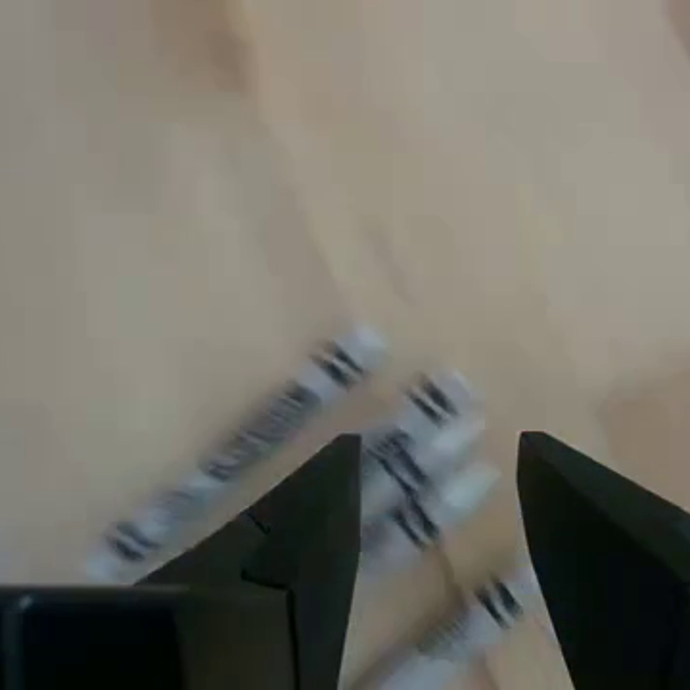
**Question:** what sideways move puts the gripper in line with the silvery white crayon at (x=347, y=355)?
**Answer:** 0.8 inches left

**Question:** How far is the silvery-white crayon at (x=428, y=514) from my fingertips?
**Answer:** 1.5 inches

**Question:** What's the range from the camera to the silvery white crayon at (x=347, y=355)?
**Answer:** 6.0 inches

